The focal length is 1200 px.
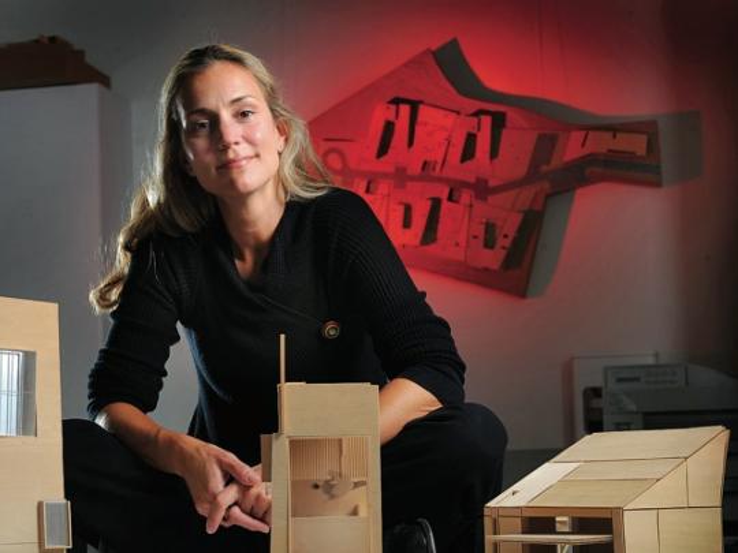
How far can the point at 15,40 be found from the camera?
13.7 feet

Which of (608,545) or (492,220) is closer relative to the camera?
(608,545)

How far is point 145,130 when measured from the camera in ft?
13.0

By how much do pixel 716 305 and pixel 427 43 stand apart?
1210 millimetres

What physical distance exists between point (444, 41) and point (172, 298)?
227 centimetres

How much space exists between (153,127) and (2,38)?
2.34ft

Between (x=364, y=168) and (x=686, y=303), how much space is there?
3.50ft

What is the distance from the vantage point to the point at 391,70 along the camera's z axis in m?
3.86

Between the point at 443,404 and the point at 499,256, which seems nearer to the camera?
the point at 443,404

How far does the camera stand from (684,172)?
12.0 feet

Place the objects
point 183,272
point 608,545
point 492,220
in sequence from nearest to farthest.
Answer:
1. point 608,545
2. point 183,272
3. point 492,220

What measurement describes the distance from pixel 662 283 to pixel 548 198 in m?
0.43

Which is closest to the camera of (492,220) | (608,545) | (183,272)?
(608,545)

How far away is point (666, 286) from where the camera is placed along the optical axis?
3662 mm

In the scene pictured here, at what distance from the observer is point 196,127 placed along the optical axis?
5.66ft

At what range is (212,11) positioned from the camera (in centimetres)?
401

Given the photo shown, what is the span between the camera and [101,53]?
13.3 ft

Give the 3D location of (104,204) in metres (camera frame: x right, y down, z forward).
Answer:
(-0.85, -0.23, 3.84)

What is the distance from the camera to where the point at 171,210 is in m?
1.83

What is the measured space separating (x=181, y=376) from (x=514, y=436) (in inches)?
42.6

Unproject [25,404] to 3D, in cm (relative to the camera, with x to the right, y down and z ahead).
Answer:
(-36, 13, 124)

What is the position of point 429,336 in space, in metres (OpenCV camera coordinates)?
(0.08, 0.08, 1.65)
